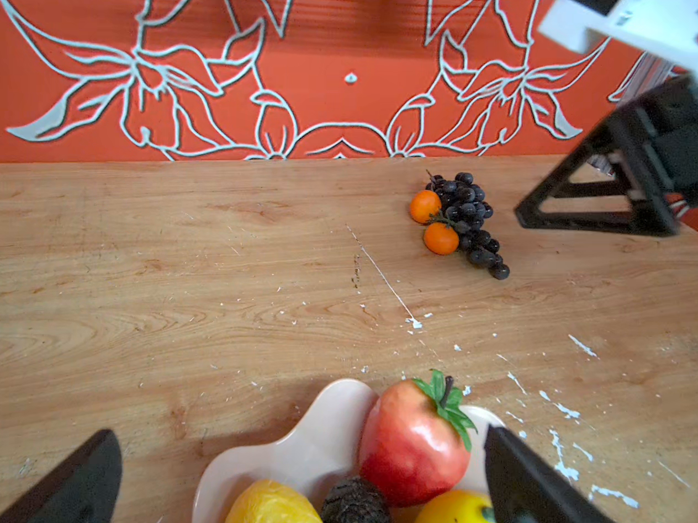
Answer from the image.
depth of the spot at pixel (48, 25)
0.415 meters
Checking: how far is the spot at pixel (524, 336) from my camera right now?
0.427 meters
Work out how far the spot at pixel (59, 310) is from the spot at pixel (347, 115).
0.493 meters
